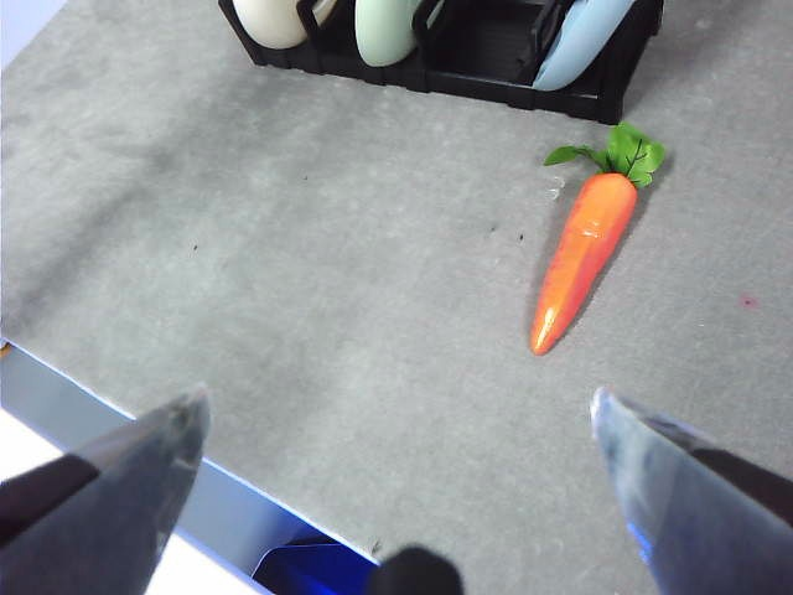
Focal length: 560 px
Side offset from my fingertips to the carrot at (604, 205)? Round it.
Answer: right by 14 cm
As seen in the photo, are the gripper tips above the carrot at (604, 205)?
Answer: no
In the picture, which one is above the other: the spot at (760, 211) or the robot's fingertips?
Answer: the spot at (760, 211)
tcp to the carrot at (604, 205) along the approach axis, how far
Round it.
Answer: 27 cm
